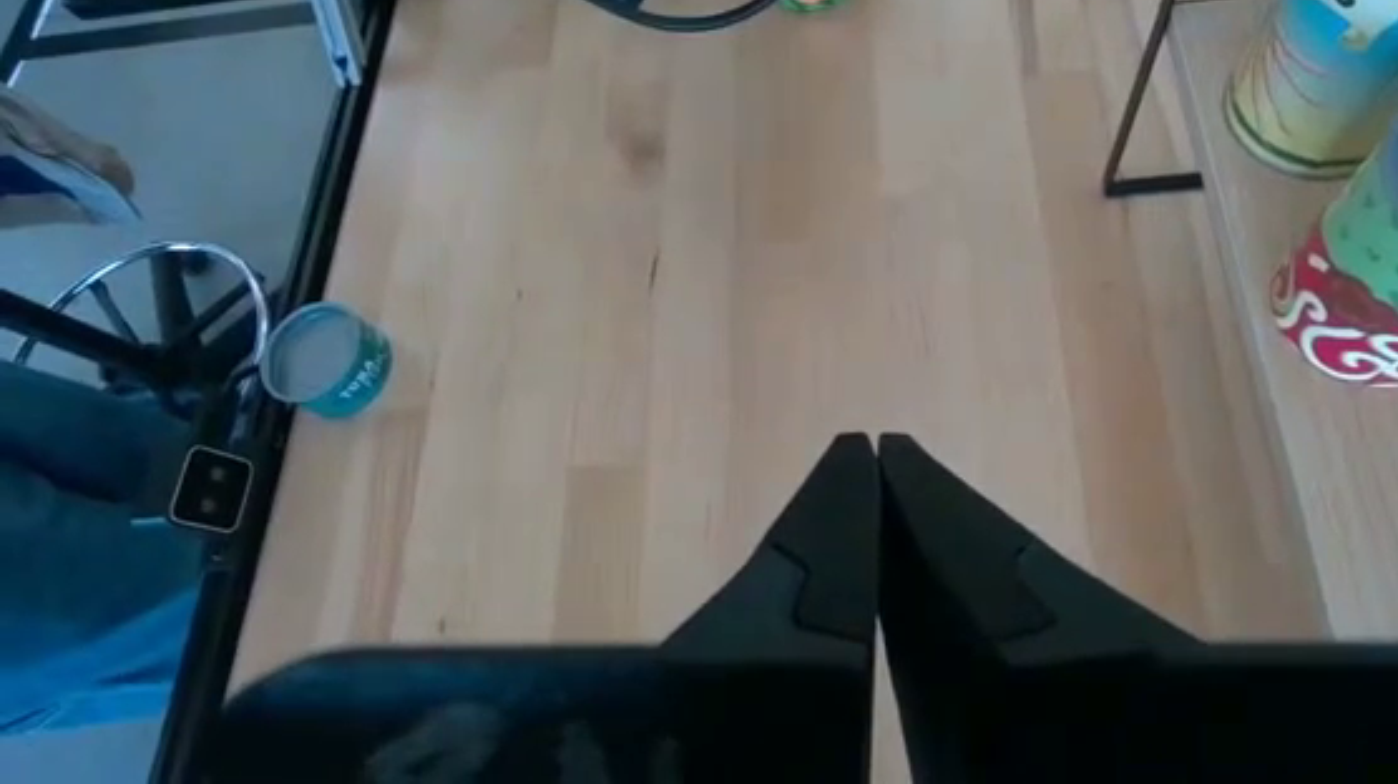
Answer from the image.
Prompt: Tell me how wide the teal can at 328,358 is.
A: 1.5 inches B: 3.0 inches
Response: B

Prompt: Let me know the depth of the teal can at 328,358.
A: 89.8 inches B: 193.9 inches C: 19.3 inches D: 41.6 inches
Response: C

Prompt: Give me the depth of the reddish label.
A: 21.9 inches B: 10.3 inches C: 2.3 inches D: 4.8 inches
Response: B

